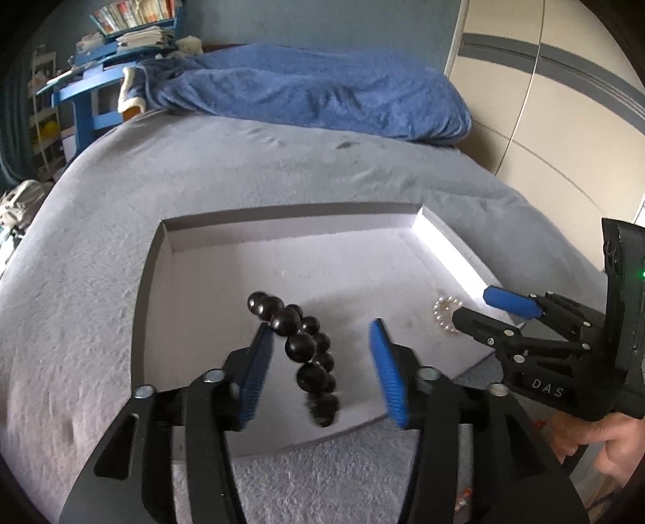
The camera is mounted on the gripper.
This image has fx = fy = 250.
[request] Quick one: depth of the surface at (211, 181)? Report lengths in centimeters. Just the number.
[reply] 31.9
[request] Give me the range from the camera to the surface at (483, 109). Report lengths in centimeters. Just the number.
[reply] 114.3
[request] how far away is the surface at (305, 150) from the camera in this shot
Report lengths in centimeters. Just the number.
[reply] 46.1
